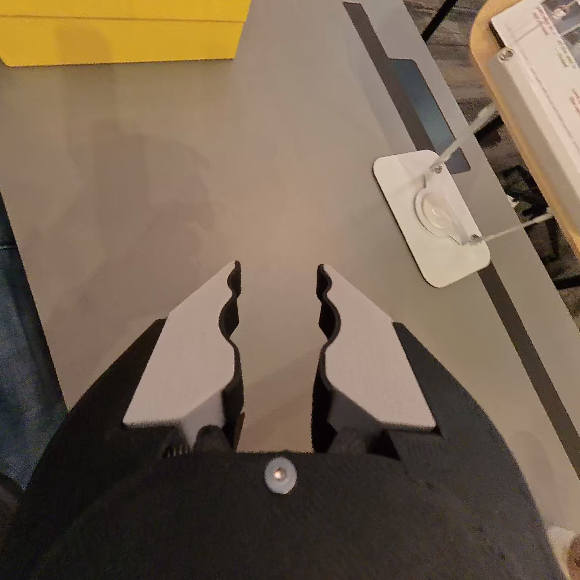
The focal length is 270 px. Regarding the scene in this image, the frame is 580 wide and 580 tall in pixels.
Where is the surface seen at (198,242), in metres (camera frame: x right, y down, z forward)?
(-0.106, -0.055, 0.300)

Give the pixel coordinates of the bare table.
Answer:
[167,145]

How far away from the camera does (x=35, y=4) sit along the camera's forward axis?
234 millimetres

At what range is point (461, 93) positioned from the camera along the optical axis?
1942mm

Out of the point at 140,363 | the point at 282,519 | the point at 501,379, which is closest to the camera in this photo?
the point at 282,519

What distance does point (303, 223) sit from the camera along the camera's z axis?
1.179 feet

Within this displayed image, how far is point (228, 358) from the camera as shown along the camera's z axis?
0.08m

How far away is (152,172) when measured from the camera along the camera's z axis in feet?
0.98

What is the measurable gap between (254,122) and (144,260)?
24.5 cm

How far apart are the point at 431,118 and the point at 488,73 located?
0.794 feet

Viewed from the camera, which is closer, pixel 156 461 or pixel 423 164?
pixel 156 461

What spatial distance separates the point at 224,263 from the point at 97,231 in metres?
0.13

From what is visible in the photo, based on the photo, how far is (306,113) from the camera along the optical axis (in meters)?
0.41

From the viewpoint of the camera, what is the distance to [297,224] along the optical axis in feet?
1.16

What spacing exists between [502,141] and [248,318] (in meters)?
2.52

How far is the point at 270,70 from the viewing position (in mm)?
406

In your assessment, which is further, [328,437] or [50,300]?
[328,437]

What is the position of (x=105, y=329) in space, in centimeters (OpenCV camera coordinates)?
(-17.6, 3.7, 24.5)
